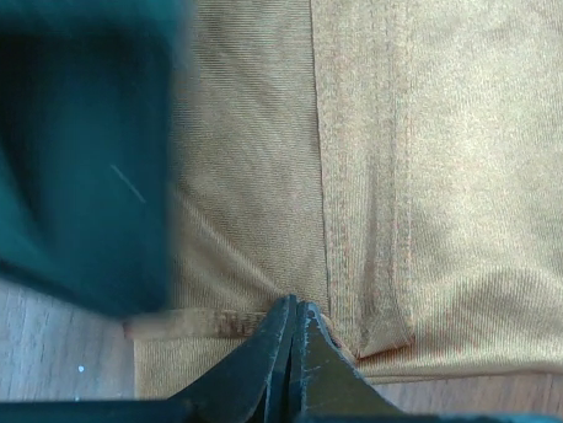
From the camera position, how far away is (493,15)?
0.159 m

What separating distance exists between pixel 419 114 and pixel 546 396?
11.2 centimetres

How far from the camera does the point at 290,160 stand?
15.4 centimetres

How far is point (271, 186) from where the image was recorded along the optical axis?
0.154 m

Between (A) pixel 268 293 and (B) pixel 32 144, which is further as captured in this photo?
(A) pixel 268 293

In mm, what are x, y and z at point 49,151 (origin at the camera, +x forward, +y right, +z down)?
(78, -36, -9)

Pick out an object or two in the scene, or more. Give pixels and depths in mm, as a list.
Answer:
- blurred dark block (46, 118): 75 mm

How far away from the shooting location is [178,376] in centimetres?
14.8

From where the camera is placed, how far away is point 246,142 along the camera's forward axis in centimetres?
15.4

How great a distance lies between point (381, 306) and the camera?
15.2cm

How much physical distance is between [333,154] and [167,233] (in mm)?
73

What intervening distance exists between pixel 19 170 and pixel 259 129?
0.085 m

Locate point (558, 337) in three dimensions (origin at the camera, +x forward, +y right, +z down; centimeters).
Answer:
(15.4, 9.5, 4.3)

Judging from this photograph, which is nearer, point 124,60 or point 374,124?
point 124,60

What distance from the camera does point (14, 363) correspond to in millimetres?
151

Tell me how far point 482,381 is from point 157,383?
11.0 cm

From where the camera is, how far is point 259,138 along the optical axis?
0.505ft

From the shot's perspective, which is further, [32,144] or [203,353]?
[203,353]
